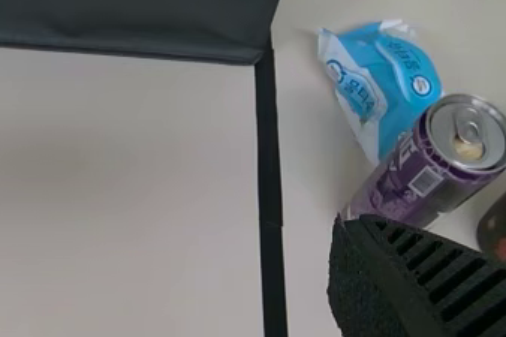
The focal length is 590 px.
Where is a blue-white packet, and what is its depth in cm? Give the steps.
Pixel: (385, 77)
Edge pixels: (340, 101), (428, 57)
Size in the image = √((428 − 340)² + (101 − 57)²) = 98 px
Real size ≈ 7.9 cm
Distance from the camera = focal length × real size ÷ size in the image = 590 × 7.9 ÷ 98 = 47.6 cm
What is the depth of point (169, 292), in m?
0.444
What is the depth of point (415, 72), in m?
0.464
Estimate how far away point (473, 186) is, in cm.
34.1
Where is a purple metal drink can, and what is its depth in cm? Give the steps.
Pixel: (458, 147)
Edge pixels: (398, 141), (460, 203)
Size in the image = √((460 − 398)² + (203 − 141)²) = 88 px
Real size ≈ 5.3 cm
Distance from the camera = focal length × real size ÷ size in the image = 590 × 5.3 ÷ 88 = 35.5 cm
